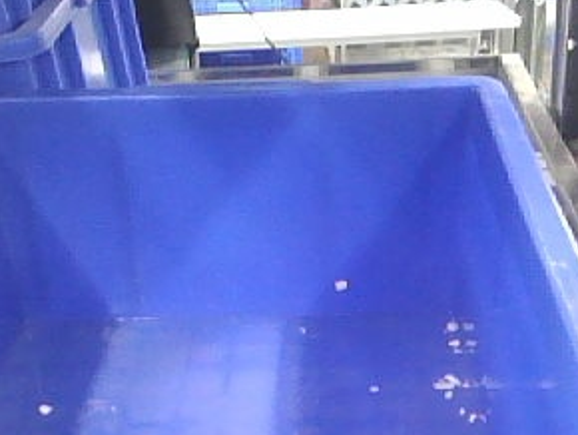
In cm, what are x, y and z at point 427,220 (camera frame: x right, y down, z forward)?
(9.2, 0.2, 65.7)

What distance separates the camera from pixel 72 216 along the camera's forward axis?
2.200 feet

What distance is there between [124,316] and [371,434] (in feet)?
0.705

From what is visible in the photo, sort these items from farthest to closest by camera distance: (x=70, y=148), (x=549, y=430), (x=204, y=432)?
(x=70, y=148), (x=204, y=432), (x=549, y=430)

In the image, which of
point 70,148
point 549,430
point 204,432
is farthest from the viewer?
point 70,148

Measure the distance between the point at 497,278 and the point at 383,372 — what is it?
12.4 centimetres

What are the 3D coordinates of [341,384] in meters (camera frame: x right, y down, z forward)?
(0.034, 0.106, 0.621)

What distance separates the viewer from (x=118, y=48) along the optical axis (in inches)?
35.54

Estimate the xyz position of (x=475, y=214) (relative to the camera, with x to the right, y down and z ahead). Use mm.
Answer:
(113, -1, 602)

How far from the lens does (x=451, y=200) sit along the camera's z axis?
643 millimetres

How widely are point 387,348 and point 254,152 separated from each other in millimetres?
156

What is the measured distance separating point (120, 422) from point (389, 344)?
18.5cm

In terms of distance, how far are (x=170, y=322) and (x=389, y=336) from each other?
6.11 inches

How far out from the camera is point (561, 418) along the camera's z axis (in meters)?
0.388

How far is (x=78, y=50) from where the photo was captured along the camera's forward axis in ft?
2.427

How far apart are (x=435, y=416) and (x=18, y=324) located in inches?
11.83

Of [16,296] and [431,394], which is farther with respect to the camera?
[16,296]

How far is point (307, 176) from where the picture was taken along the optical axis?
649mm

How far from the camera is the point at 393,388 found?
616 mm

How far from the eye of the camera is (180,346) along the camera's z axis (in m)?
0.667

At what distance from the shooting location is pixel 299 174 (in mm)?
649

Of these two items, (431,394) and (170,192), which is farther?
(170,192)
